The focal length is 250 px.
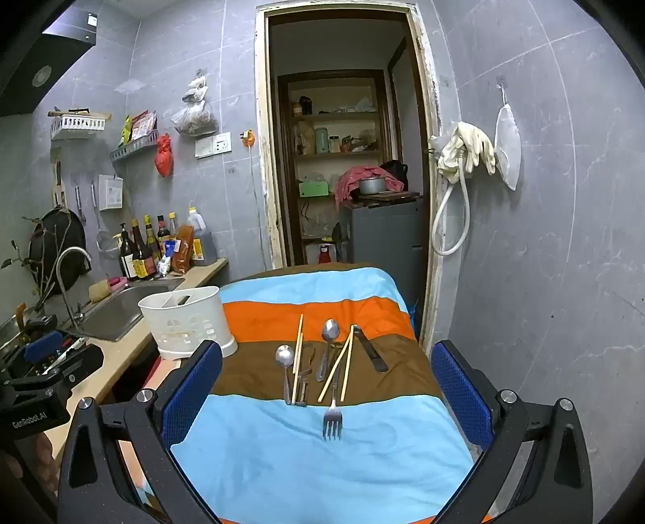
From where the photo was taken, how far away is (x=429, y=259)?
1.099 m

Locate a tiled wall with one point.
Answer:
(544, 263)

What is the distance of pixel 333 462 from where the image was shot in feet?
0.745

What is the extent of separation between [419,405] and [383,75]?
246.0 cm

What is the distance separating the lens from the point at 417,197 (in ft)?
4.527

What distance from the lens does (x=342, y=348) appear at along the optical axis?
0.436m

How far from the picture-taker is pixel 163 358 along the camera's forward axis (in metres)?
0.429

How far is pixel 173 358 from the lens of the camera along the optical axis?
0.422m

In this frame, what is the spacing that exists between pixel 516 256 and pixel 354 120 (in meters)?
1.992

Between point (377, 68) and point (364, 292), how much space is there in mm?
2214

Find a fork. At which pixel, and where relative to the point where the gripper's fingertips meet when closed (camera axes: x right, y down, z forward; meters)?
[333, 419], offset (0.012, 0.161, 0.161)

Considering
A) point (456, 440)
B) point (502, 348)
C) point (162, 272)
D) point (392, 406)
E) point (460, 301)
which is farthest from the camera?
point (460, 301)

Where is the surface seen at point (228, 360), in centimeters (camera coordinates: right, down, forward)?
(-18.2, 17.0, 42.9)

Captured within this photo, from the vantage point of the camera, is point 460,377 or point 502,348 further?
point 502,348

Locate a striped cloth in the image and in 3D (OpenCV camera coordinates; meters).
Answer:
[322, 462], at (-0.001, 0.223, 0.226)

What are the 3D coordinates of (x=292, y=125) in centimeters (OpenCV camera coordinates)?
(-28.4, -132.0, 195.2)

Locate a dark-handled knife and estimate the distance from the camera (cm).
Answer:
(371, 350), 42.7 cm

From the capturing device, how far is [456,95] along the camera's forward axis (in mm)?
756

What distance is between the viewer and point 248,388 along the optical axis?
35.3 cm

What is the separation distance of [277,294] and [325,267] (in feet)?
0.637

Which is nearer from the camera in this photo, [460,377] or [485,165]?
[460,377]
